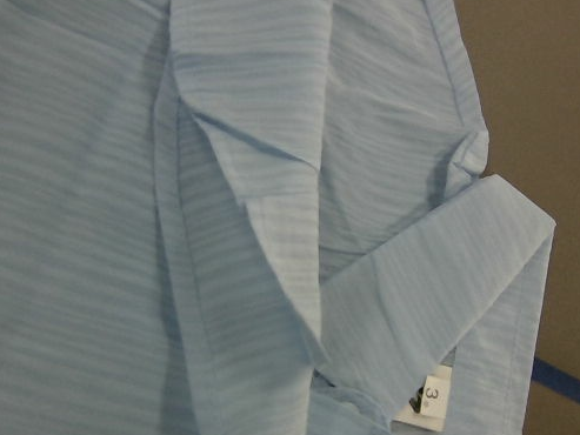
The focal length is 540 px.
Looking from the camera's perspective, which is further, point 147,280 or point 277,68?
point 277,68

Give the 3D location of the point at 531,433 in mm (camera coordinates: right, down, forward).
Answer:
(101, 91, 228)

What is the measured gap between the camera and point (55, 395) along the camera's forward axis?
0.166 m

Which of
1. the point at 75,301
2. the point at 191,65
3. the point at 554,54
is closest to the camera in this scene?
the point at 75,301

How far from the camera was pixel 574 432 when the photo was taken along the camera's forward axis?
0.236m

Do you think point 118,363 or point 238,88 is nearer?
point 118,363

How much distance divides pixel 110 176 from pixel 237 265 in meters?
0.053

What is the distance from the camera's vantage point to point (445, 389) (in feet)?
0.707

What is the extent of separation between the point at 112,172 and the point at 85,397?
0.245 feet

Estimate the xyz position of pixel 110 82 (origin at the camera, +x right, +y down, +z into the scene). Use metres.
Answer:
(-0.063, -0.047, 0.192)

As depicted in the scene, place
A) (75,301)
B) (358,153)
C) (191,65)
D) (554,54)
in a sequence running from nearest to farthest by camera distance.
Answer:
1. (75,301)
2. (191,65)
3. (358,153)
4. (554,54)

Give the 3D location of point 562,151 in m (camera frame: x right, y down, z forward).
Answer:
(0.130, -0.032, 0.263)

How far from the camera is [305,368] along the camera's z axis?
0.188m

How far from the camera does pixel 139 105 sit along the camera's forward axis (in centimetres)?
19.4

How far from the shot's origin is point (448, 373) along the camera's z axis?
0.217 metres

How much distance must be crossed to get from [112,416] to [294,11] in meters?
0.162

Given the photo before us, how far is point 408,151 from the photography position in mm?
232

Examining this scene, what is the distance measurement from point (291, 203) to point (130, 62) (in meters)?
0.077

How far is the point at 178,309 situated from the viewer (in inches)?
7.21

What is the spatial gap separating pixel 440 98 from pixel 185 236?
0.130 metres

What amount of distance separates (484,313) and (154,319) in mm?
135

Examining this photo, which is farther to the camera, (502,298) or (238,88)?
(502,298)

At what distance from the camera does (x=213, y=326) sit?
0.185 m
